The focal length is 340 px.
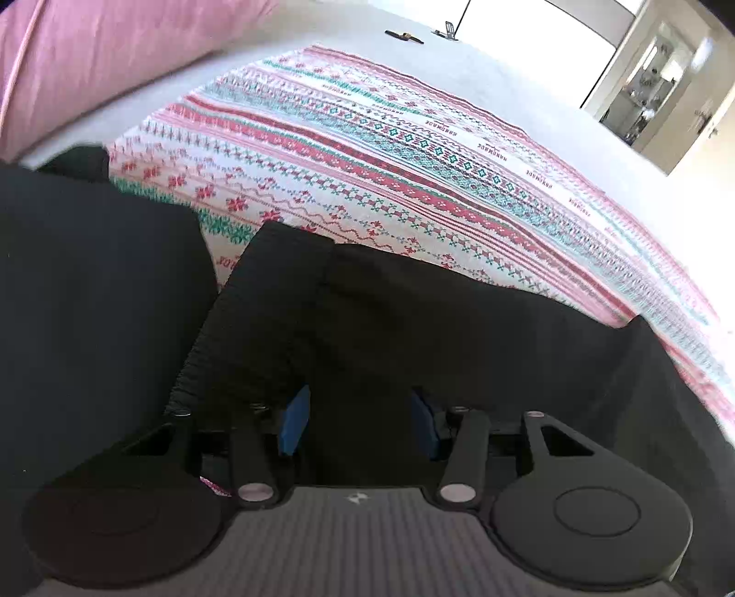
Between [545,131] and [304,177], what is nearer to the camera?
[304,177]

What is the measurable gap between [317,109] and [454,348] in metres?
0.30

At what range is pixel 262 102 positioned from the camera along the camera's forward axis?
319 mm

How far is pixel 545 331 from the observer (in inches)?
8.64

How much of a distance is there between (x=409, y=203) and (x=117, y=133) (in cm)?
31.3

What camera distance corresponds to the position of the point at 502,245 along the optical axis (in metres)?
0.27

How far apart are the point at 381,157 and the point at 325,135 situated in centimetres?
5.9

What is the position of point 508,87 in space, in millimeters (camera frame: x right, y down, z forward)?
(381, -570, 678)

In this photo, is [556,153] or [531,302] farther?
[556,153]

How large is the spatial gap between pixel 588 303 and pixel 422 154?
0.723 feet

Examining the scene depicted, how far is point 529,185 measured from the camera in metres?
0.35

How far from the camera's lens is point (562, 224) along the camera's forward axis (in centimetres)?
32.8

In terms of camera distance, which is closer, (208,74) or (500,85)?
(208,74)

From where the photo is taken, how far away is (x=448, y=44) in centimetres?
82.8

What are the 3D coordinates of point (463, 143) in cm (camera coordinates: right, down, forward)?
(12.4, -19.8, 36.0)

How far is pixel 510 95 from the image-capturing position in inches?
24.62

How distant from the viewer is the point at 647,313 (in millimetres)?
307
